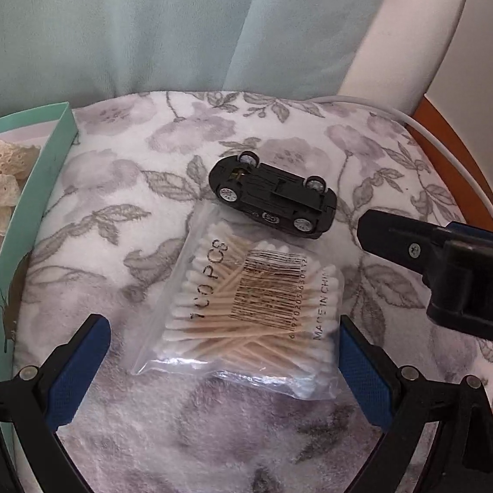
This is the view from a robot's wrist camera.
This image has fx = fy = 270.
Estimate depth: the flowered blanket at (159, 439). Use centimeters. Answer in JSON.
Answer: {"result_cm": 9.5}
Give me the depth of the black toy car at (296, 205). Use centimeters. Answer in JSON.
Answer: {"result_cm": 13.8}
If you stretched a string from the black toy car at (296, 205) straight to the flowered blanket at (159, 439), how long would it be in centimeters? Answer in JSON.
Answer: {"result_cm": 13.7}
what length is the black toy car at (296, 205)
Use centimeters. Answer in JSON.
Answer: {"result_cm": 7.7}
